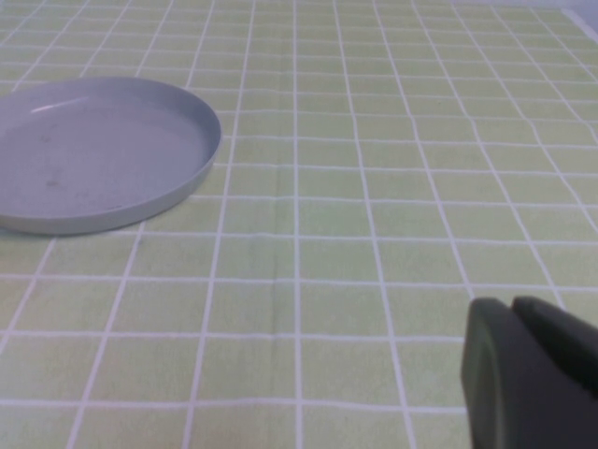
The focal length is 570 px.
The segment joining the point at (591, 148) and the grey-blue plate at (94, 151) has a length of 0.383 m.
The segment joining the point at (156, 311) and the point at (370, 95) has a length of 0.302 m.
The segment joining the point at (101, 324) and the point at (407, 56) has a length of 0.426 m.
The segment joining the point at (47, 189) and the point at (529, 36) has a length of 0.532 m.
